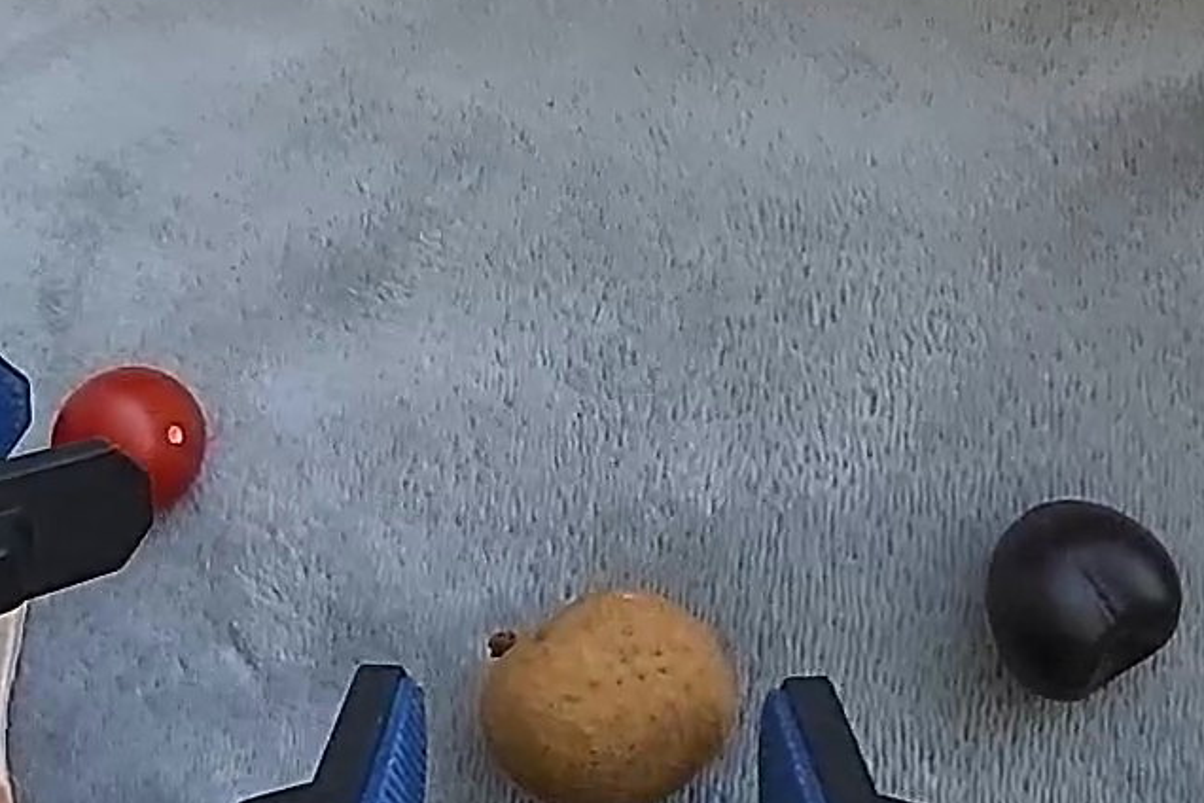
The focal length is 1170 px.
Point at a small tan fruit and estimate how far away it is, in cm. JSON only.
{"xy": [612, 703], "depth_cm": 13.0}
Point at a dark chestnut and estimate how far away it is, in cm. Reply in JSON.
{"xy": [1080, 599], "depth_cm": 12.2}
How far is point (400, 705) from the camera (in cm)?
10.9
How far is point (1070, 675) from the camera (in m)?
0.123
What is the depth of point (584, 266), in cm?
17.2
